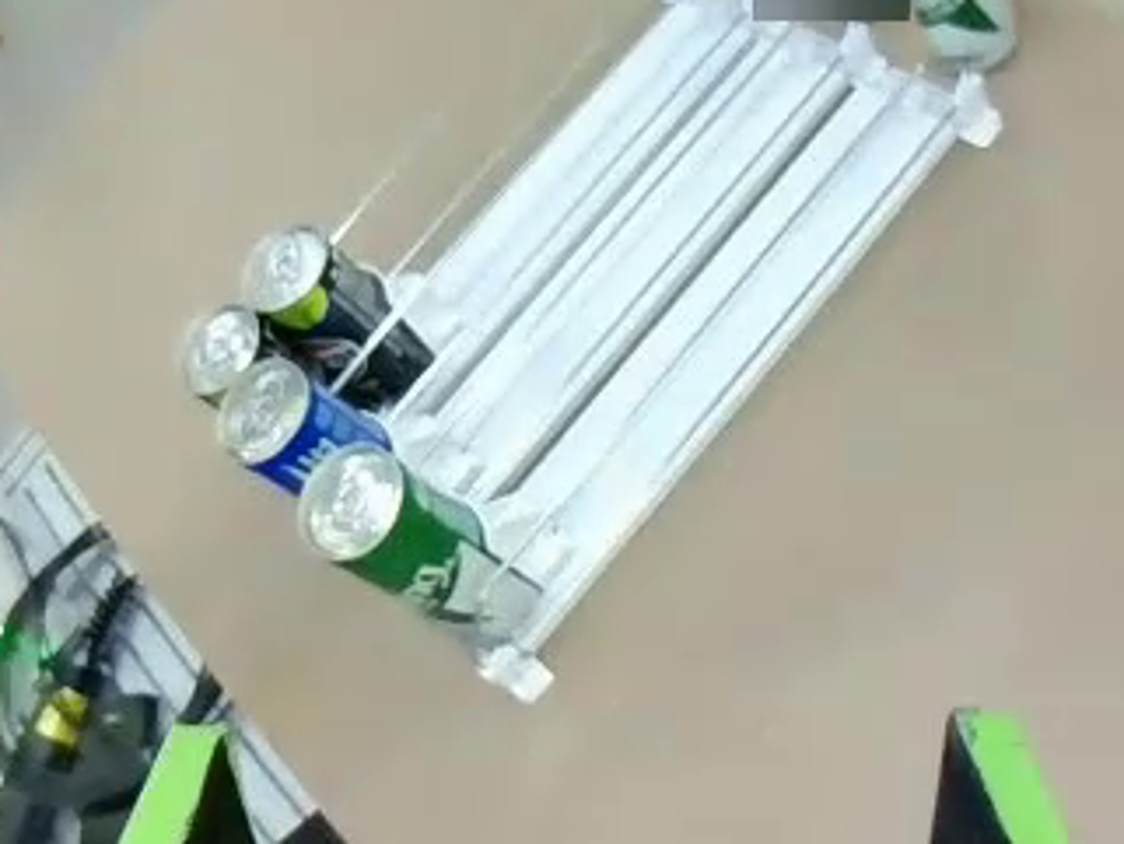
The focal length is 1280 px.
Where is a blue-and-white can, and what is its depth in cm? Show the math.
Position in the image: (281, 422)
Edges: (268, 478), (328, 392)
Apparent size = sqrt((328 - 268)**2 + (478 - 392)**2) = 105 px
Real size ~ 4.7 cm
Depth = focal length * real size / apparent size = 1280 * 4.7 / 105 = 57.3 cm
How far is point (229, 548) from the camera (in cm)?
72.1
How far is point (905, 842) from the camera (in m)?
0.501
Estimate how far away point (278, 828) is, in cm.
78.5
